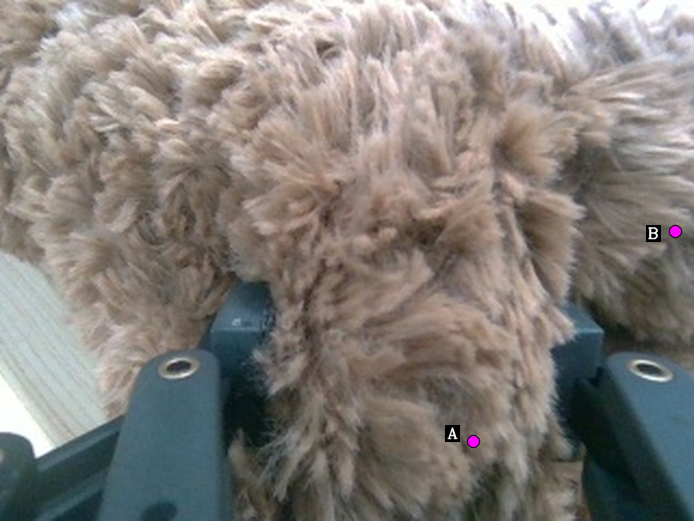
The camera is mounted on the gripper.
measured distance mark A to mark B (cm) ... 4.9
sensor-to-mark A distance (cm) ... 6.7
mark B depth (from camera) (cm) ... 7.9
